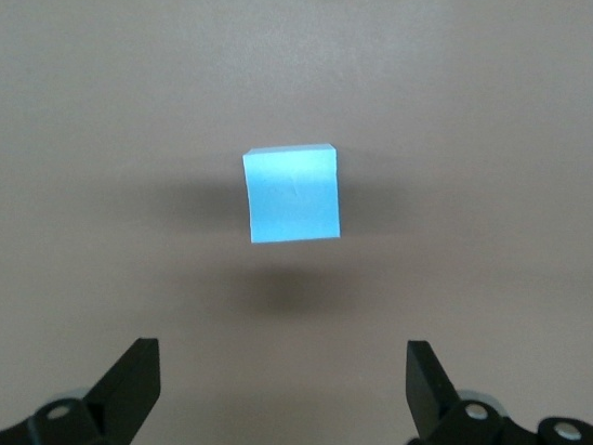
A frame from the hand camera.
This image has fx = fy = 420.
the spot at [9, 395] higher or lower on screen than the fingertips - lower
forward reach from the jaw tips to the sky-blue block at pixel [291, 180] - 11.9 cm
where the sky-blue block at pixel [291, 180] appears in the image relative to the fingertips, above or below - above
